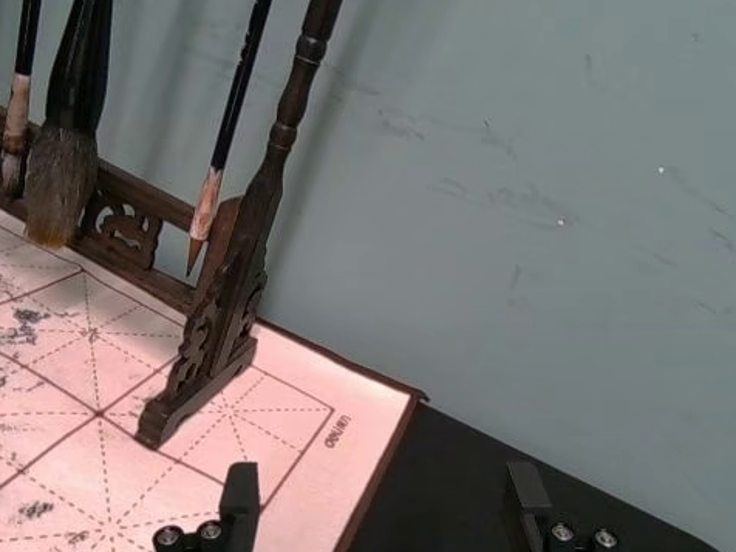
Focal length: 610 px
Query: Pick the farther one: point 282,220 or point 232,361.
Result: point 282,220
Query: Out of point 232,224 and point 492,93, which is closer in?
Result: point 232,224
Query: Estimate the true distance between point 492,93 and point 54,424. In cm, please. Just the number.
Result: 30.2
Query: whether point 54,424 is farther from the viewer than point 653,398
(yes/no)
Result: no
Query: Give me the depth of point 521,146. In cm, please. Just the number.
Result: 37.2
